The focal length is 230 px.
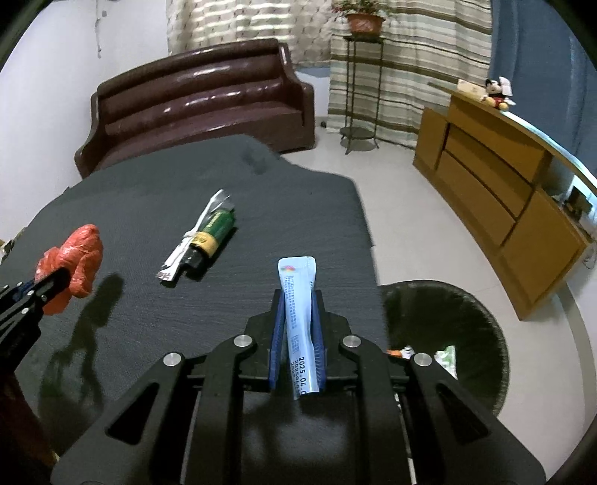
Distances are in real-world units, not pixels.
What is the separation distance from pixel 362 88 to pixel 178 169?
1.780m

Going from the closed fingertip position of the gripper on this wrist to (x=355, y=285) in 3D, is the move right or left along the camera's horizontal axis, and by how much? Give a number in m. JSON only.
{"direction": "right", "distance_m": 0.042}

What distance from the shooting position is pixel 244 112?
1.514m

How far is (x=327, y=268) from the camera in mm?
187

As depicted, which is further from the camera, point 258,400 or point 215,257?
point 215,257

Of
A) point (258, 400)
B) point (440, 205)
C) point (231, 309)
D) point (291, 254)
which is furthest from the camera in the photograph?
point (440, 205)

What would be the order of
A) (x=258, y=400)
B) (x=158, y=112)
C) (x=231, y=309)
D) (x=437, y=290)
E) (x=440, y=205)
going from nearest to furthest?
(x=258, y=400) → (x=231, y=309) → (x=437, y=290) → (x=440, y=205) → (x=158, y=112)

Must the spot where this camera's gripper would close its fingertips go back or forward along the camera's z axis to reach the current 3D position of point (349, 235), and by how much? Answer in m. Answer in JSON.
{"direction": "forward", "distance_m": 0.084}

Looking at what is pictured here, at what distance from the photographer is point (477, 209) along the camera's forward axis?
3.028 ft

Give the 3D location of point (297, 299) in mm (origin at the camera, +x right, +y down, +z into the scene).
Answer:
(-1, 28, 112)

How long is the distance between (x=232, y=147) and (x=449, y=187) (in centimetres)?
125.7

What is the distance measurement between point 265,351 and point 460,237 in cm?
127.1

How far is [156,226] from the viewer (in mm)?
233

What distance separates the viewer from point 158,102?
4.685 feet

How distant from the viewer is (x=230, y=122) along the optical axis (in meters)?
1.389

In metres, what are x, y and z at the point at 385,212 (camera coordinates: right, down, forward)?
(0.461, -0.163, 1.163)

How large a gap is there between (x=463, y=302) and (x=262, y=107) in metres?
1.811

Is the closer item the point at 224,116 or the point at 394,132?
the point at 224,116

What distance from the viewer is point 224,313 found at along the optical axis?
16.0 centimetres

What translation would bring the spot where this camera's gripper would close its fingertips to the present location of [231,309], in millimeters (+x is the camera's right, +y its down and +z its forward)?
(-52, 13, 33)

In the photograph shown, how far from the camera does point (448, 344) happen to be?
28.4cm

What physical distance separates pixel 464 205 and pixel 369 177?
638 mm

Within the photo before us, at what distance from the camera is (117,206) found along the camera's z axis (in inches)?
10.93

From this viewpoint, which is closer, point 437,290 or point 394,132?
point 437,290

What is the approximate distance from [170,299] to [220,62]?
6.937 ft

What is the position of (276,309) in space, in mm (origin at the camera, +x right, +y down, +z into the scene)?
(-10, 30, 101)

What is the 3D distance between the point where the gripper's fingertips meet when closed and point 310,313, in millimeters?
24
